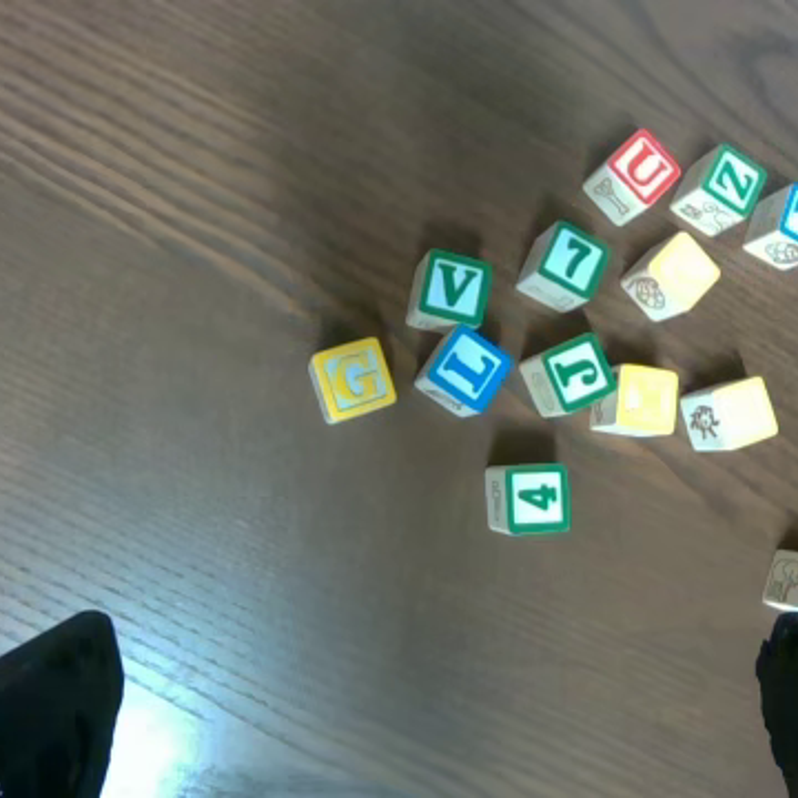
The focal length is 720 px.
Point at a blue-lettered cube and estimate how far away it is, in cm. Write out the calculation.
Location: (462, 377)
Edge pixels: (443, 406), (486, 339)
Apparent size = √((486 - 443)² + (406 - 339)²) = 80 px
Physical size ≈ 3.6 cm
Depth = focal length × physical size / apparent size = 720 × 3.6 / 80 = 32.4 cm
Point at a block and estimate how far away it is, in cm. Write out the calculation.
Location: (674, 275)
Edge pixels: (641, 308), (700, 249)
Apparent size = √((700 - 641)² + (308 - 249)²) = 83 px
Physical size ≈ 4.0 cm
Depth = focal length × physical size / apparent size = 720 × 4.0 / 83 = 34.7 cm
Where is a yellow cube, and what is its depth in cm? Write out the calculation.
Location: (349, 369)
Edge pixels: (315, 392), (386, 368)
Apparent size = √((386 - 315)² + (392 - 368)²) = 75 px
Physical size ≈ 3.2 cm
Depth = focal length × physical size / apparent size = 720 × 3.2 / 75 = 30.7 cm
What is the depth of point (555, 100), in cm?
37.9
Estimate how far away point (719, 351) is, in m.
0.387
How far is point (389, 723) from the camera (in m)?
0.331
